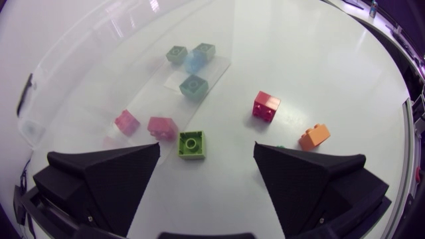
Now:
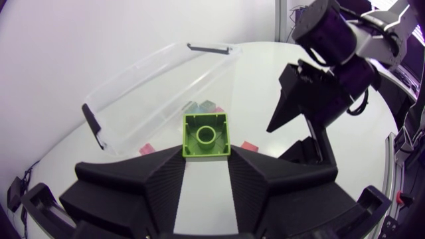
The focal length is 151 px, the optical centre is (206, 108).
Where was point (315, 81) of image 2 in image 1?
moved
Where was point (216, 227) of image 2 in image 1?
[230, 222]
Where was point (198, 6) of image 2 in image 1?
out of view
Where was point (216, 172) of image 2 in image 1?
[222, 140]
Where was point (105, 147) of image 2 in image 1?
[28, 131]
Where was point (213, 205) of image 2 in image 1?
[222, 191]
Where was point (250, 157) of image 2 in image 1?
on the gripper
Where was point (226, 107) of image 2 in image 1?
[227, 47]
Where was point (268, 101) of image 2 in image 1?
[278, 44]
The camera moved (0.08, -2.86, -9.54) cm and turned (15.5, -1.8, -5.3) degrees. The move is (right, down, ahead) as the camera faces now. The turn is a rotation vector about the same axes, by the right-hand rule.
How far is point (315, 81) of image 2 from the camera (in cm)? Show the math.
In image 1: it moved, so can't triangulate
Depth ≈ 12.9 cm
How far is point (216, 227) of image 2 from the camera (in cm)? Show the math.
In image 1: (230, 222)
Lens distortion: too large to triangulate
Depth ≈ 19.1 cm
